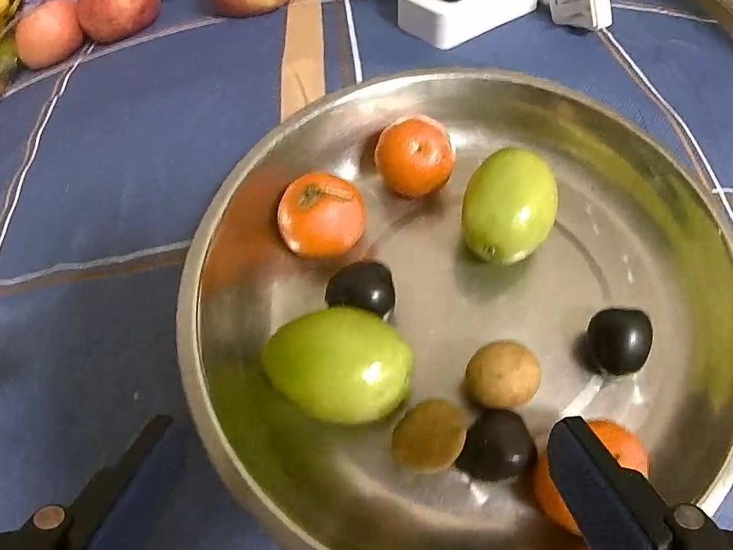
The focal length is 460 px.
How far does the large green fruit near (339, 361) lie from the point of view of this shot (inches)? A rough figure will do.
6

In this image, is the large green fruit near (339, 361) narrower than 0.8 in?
no

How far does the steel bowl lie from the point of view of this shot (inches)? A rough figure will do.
5

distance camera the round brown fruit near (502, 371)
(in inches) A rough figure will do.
6

